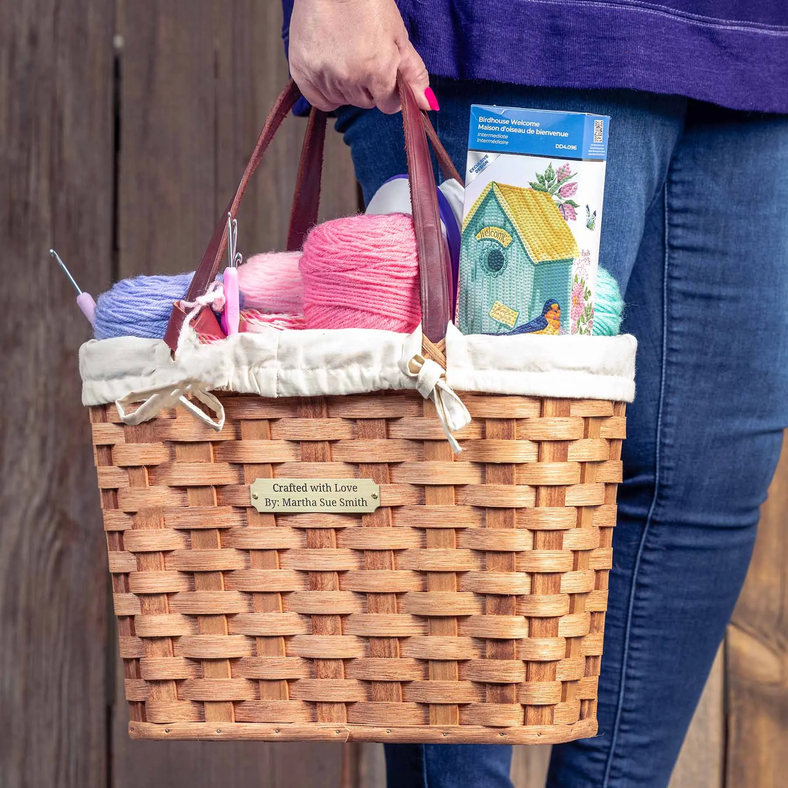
Query: In this picture, how far from the camera is the brass nameplate near column 315, row 495 in cm?
Result: Approximately 95.3 centimeters
Query: How far is the wicker basket near column 364, row 582 from me, looking through this camera in cm?
Result: Approximately 95.9 centimeters
Query: The craft kit box near column 531, row 220 is how far from the camera in cm?
Result: Approximately 92.8 centimeters
